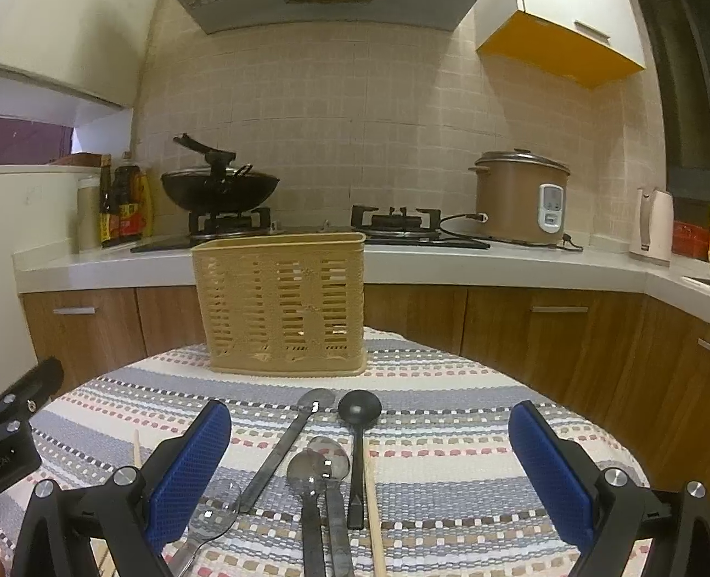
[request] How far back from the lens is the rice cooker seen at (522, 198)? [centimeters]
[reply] Approximately 74.5 cm.
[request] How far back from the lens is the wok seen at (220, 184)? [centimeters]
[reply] Approximately 65.6 cm.
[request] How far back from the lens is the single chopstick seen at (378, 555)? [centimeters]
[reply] Approximately 14.6 cm.
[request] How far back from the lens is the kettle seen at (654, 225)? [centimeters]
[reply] Approximately 69.8 cm.
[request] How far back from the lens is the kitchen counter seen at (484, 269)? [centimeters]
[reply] Approximately 52.1 cm.
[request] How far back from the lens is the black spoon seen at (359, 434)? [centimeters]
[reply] Approximately 25.1 cm.
